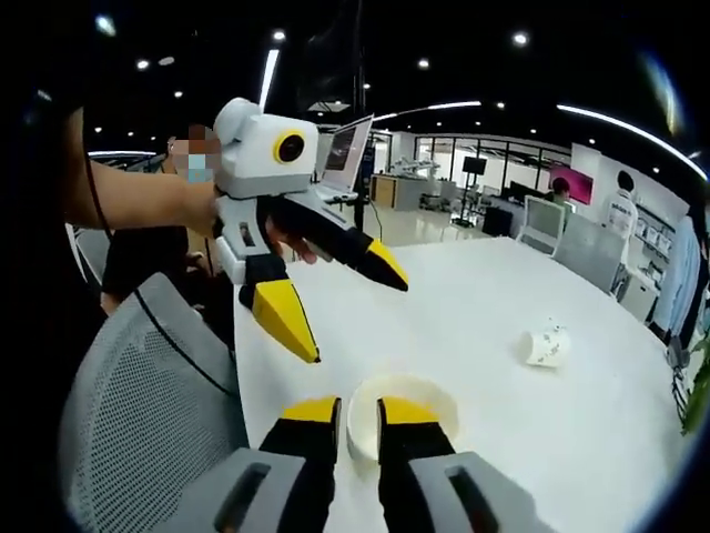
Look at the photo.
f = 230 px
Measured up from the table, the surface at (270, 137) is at 271 millimetres.
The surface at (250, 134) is 275 millimetres above the table.
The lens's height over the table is 248 millimetres.
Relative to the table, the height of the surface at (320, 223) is 197 millimetres.
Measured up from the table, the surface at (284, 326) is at 170 millimetres.
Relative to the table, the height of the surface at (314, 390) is 0 millimetres.
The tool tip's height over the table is 137 millimetres.
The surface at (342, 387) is 0 millimetres above the table.
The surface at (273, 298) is 180 millimetres above the table.
